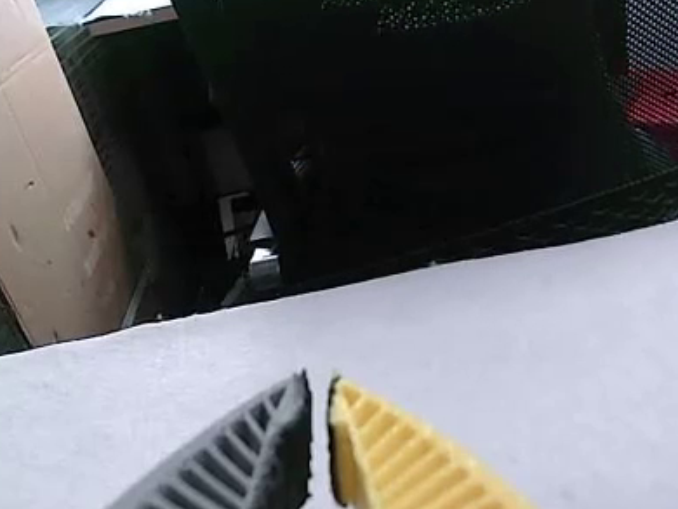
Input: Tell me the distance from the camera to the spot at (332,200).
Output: 24.5 inches.
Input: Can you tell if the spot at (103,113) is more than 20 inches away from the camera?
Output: Yep.
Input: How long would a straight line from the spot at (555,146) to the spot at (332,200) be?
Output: 6.9 inches.
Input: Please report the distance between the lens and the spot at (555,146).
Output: 23.2 inches.
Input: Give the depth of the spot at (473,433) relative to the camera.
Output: 12.9 inches.
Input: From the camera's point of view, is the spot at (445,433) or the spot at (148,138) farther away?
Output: The spot at (148,138).
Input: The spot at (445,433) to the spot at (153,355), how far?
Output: 6.6 inches.
